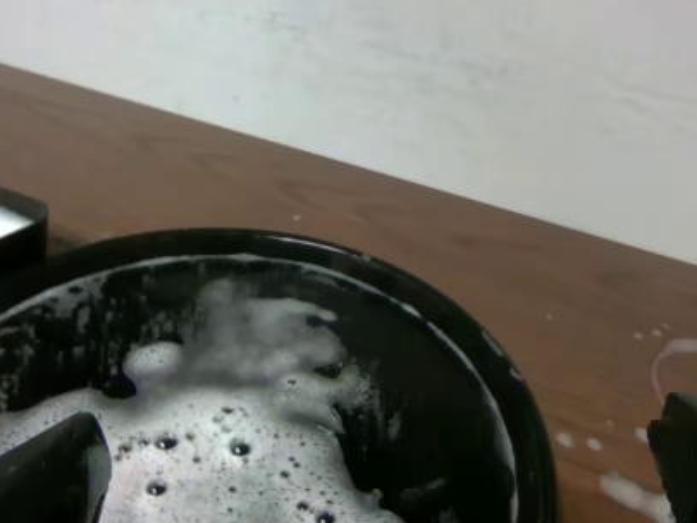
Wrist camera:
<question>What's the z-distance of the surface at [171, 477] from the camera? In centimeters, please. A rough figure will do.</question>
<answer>About 28 cm.</answer>
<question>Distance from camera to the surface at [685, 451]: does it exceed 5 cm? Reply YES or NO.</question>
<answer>YES.</answer>
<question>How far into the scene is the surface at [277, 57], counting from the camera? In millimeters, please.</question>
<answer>About 638 mm.</answer>
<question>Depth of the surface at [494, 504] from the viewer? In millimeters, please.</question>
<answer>About 286 mm.</answer>
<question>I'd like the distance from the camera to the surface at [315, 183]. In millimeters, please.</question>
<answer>About 611 mm.</answer>
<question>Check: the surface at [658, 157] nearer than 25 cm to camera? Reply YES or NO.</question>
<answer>NO.</answer>
